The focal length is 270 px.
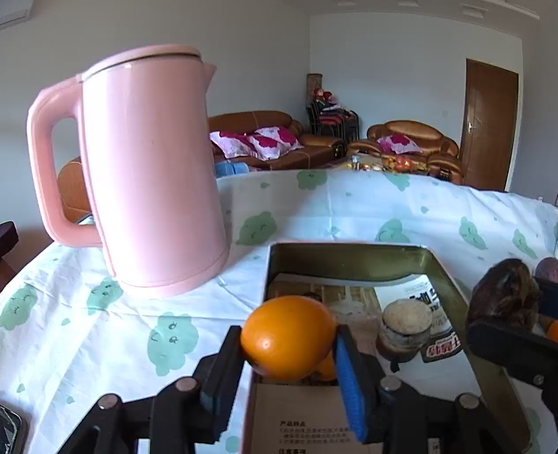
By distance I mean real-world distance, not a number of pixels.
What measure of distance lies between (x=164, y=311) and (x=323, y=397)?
157 mm

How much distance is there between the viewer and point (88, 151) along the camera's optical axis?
186 millimetres

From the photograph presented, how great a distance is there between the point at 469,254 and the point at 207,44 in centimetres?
320.2

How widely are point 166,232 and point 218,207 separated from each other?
0.073 m

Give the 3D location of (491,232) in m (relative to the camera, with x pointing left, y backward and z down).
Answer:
(-0.342, -0.337, -0.005)

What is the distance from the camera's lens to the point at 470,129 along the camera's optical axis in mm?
3146

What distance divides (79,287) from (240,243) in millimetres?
208

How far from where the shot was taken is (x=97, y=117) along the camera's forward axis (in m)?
0.173

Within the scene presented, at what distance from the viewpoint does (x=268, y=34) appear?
10.303ft

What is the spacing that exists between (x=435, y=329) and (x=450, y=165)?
10.996 feet

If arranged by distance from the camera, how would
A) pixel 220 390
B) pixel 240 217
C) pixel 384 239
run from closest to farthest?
pixel 220 390 → pixel 384 239 → pixel 240 217

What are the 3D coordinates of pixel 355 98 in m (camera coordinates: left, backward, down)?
(-1.207, -3.941, -2.151)

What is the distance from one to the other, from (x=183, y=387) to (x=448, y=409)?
0.083 metres

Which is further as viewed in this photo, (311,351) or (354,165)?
(354,165)

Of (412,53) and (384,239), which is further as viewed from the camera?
(412,53)

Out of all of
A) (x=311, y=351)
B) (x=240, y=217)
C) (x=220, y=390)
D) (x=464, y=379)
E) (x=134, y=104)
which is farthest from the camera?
(x=240, y=217)

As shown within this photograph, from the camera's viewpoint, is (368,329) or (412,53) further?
(412,53)

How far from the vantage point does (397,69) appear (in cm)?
340.1

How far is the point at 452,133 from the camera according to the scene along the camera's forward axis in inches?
130.41

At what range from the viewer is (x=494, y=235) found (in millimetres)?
333

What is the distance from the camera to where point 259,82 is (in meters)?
3.276

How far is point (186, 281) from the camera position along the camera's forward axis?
245mm

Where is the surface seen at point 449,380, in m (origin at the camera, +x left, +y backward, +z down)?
(-0.122, -0.139, 0.104)
